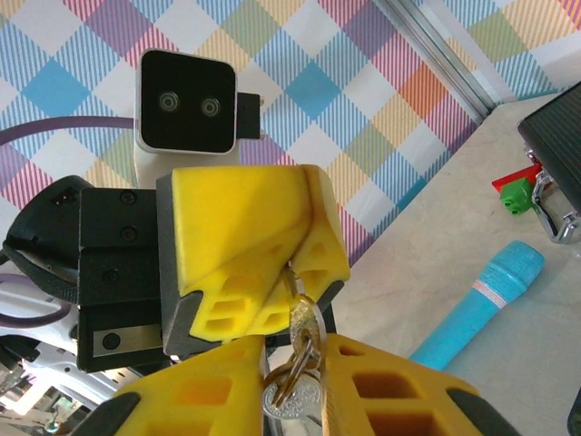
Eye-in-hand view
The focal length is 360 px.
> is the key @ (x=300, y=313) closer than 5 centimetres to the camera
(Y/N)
N.
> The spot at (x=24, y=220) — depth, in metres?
About 0.189 metres.
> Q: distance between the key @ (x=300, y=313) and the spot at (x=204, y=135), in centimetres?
About 10.3 centimetres.
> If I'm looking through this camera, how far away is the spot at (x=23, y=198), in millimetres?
About 680 millimetres.
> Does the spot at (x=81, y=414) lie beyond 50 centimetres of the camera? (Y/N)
Y.
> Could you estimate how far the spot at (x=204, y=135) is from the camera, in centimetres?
About 16.0 centimetres.
